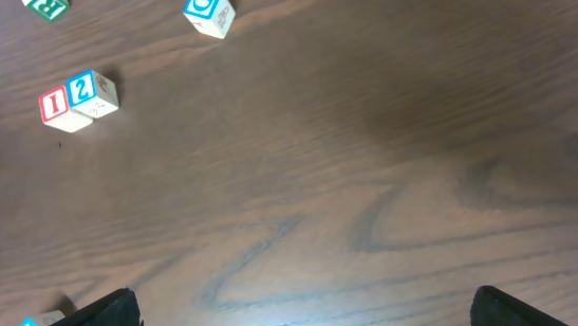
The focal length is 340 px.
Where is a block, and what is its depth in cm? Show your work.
Pixel: (210, 24)
Edge pixels: (189, 19), (232, 19)
Apparent size = 232 - 189 = 43 px
Real size: about 3.9 cm
Distance = focal length * real size / apparent size = 340 * 3.9 / 43 = 30.8 cm
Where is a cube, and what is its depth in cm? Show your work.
Pixel: (93, 96)
Edge pixels: (87, 70), (96, 118)
Apparent size = sqrt((96 - 87)^2 + (118 - 70)^2) = 49 px
Real size: about 4.5 cm
Distance = focal length * real size / apparent size = 340 * 4.5 / 49 = 31.2 cm
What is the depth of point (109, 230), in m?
0.32
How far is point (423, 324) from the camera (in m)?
0.25
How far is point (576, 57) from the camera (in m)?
0.26
